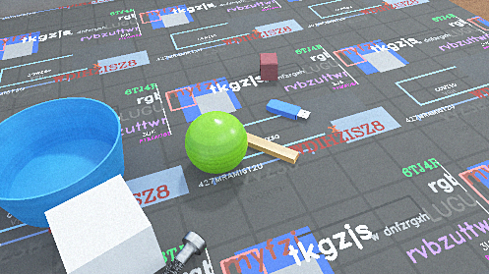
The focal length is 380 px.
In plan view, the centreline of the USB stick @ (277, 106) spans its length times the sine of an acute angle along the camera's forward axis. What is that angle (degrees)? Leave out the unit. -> 29
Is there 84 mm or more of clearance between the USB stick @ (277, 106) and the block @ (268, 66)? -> no
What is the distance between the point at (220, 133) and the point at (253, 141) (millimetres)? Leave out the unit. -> 66
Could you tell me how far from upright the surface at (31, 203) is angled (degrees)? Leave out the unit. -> 9
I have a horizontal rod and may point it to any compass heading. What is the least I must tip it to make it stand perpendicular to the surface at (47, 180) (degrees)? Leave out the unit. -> 90
